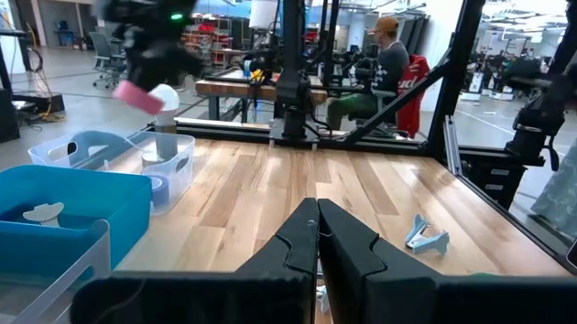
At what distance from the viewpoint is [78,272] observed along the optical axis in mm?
230

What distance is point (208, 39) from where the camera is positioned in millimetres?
4072

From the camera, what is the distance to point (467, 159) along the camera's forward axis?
0.749m

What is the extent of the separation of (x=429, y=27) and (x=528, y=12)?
1141 mm

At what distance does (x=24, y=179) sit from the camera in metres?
0.394

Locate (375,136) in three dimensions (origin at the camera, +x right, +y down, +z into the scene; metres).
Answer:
(0.238, -0.069, 0.814)

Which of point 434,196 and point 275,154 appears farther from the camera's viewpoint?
point 275,154

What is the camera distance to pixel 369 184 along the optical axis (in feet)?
1.906

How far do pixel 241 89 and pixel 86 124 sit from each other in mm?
2616

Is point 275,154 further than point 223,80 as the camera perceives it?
No

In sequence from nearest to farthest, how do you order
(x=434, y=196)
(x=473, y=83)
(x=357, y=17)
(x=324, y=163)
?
(x=434, y=196) < (x=324, y=163) < (x=357, y=17) < (x=473, y=83)

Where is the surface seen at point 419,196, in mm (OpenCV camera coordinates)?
(243, 64, 549)

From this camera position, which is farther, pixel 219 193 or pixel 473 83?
pixel 473 83

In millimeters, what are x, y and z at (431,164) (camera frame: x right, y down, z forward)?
(347, 6, 713)

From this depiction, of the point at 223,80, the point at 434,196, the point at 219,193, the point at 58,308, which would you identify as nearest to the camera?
the point at 58,308

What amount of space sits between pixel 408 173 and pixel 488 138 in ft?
9.479

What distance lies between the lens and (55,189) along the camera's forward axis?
0.403 m

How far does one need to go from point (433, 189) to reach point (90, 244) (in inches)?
22.31

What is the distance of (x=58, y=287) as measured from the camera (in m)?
0.204

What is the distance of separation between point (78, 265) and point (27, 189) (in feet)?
0.853

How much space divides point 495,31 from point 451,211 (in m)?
4.594

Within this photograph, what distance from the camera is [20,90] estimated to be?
11.569 ft

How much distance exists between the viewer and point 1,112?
2840 mm
